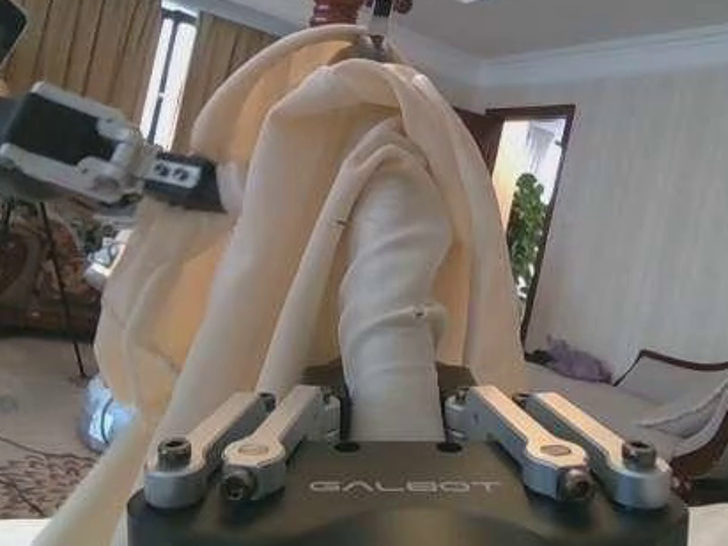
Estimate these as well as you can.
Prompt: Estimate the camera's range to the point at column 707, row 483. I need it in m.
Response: Maybe 2.876 meters.

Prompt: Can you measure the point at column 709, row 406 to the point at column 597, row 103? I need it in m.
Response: Close to 2.221 meters.

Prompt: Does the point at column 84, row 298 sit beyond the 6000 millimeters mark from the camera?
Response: no

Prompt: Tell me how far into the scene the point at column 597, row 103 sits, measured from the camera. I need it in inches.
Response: It's 172.8 inches away.

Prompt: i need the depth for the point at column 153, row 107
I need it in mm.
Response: Depth: 4485 millimeters.

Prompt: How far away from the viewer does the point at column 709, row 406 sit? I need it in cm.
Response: Somewhere near 287.9 centimeters.

